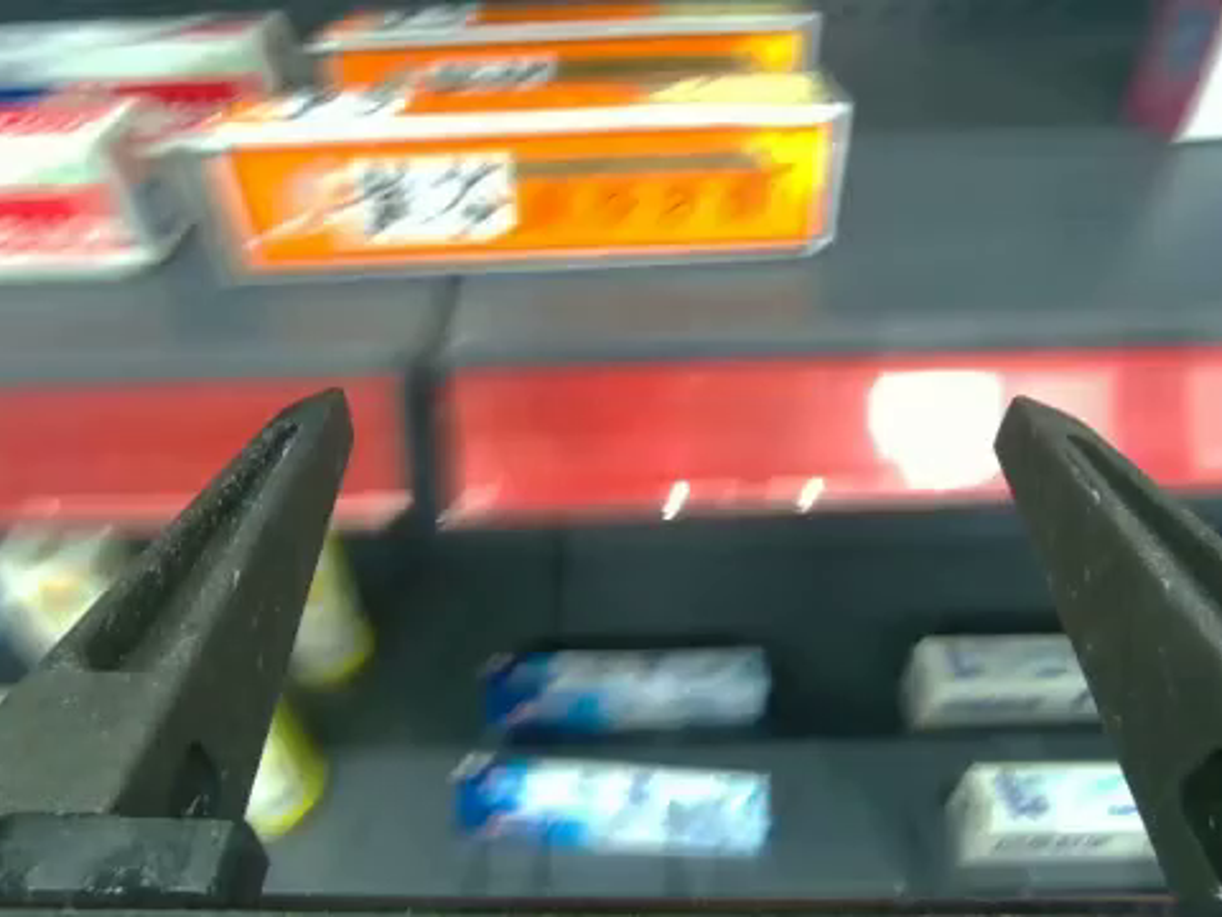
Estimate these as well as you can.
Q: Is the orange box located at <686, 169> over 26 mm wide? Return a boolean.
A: true
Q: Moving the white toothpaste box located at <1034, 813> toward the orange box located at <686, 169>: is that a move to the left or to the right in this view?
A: left
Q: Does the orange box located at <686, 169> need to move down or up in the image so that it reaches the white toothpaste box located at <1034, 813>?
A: down
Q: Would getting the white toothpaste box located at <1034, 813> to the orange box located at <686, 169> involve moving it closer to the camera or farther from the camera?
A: closer
